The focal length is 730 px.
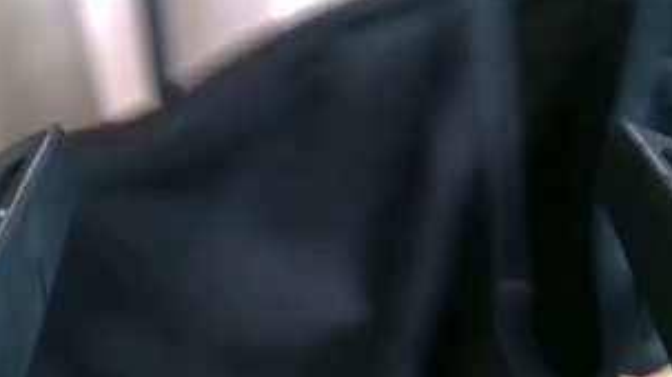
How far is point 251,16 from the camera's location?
829mm

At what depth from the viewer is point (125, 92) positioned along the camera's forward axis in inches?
28.94

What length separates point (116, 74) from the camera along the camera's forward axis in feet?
2.35

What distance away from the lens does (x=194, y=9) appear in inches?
29.81
